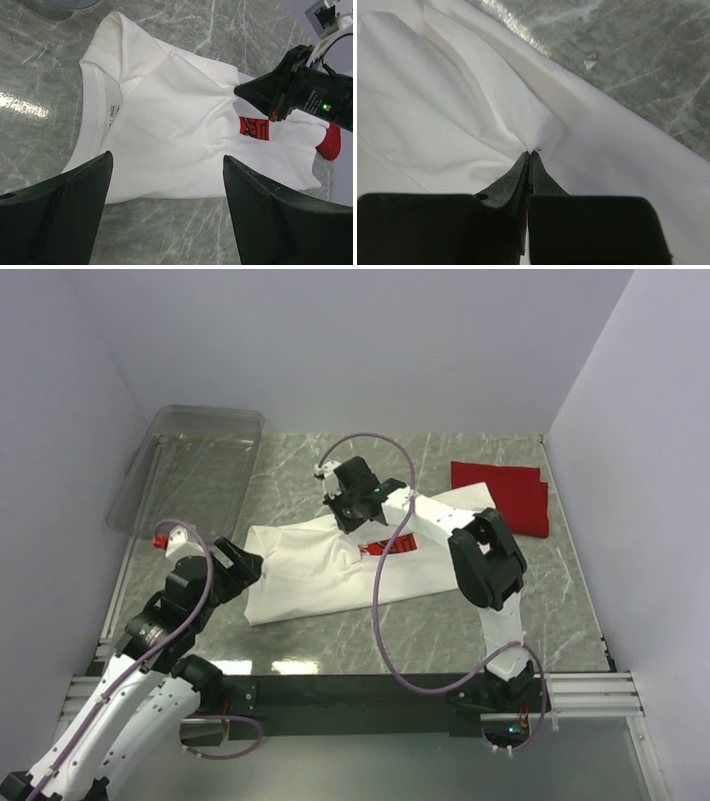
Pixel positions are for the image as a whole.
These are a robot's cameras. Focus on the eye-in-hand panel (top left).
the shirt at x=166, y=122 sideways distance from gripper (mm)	left by 13
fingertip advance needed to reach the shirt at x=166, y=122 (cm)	16.0
